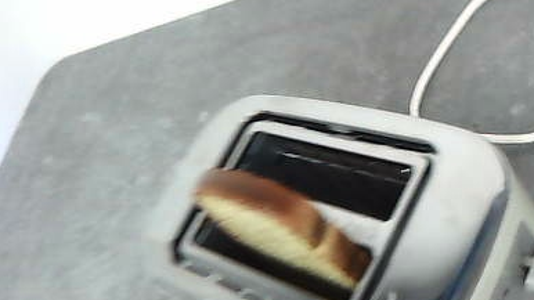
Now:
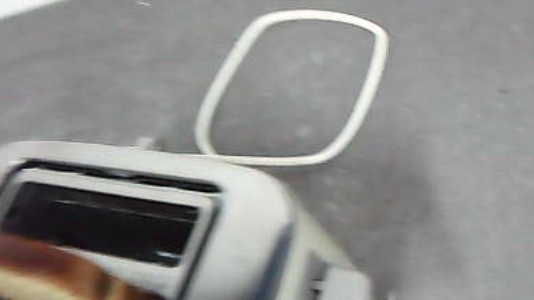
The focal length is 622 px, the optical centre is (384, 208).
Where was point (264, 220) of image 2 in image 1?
[475, 185]
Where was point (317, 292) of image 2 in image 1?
[527, 269]
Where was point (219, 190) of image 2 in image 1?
[432, 150]
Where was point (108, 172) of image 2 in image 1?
[329, 126]
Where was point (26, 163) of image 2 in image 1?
[259, 115]
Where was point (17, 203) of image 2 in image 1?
[249, 151]
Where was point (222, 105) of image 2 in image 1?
[436, 80]
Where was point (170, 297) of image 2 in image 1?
[379, 249]
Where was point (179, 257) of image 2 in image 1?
[389, 214]
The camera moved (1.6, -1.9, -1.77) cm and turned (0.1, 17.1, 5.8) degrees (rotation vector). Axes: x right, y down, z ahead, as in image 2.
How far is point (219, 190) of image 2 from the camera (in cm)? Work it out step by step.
Match in image 1: (432, 150)
Lens distortion: small
With the camera's turn undone = (432, 150) rotated by (-0.1, -17.1, -5.8) degrees = (238, 155)
Shift in y = 155 - 190 = -35 px
Pixels from centre = 155 - 208 = -53 px
Depth = (focal length · move down - pixels from centre · move ahead) / shift = (622 · (-1.9) - (-53) · (-1.77)) / (-35) = (-1181.8 - 93.81) / (-35) = -1275.61 / (-35) = 36.4 cm
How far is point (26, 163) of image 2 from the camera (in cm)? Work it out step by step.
Match in image 1: (259, 115)
Lens distortion: small
With the camera's turn undone = (259, 115) rotated by (-0.1, -17.1, -5.8) degrees = (37, 130)
Shift in y = 130 - 163 = -33 px
Pixels from centre = 130 - 208 = -78 px
Depth = (focal length · move down - pixels from centre · move ahead) / shift = (622 · (-1.9) - (-78) · (-1.77)) / (-33) = (-1181.8 - 138.06) / (-33) = -1319.86 / (-33) = 40.0 cm
